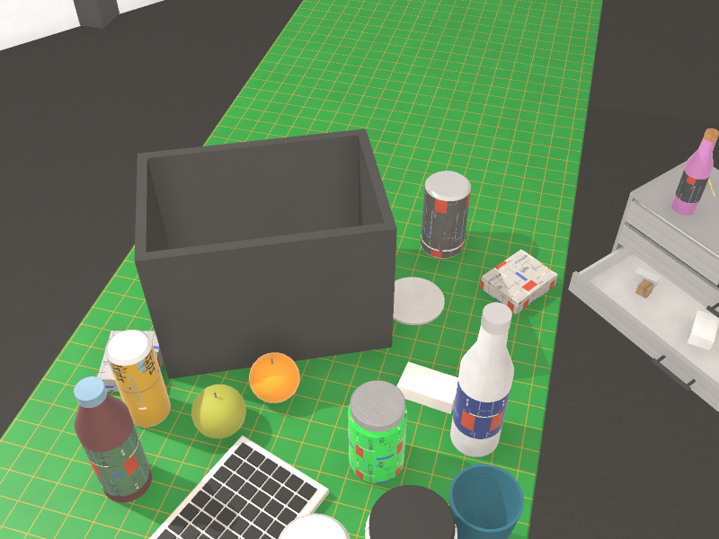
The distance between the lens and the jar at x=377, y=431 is 854 millimeters.
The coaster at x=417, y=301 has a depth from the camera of 1131 millimeters.
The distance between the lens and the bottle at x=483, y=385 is 859 millimeters.
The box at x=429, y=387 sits 1002 millimeters from the camera.
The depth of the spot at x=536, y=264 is 1152 millimeters.
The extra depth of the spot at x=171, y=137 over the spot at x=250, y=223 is 1767 millimeters.
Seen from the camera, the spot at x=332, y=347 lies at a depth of 1055 millimeters.
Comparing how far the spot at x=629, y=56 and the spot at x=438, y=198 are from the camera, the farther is the spot at x=629, y=56.
